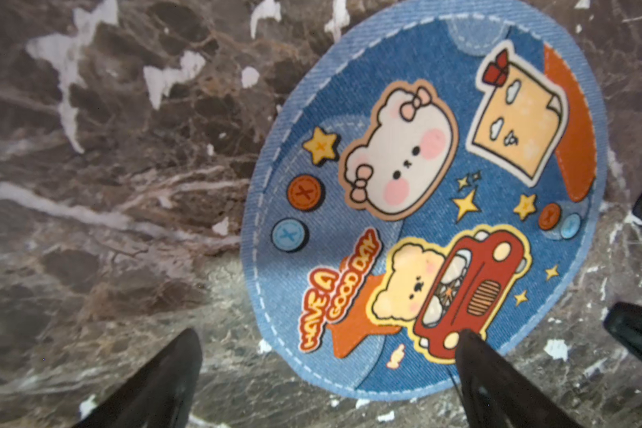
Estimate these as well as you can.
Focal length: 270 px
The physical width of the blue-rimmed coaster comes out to 18 centimetres.
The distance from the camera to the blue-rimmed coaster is 12 centimetres.
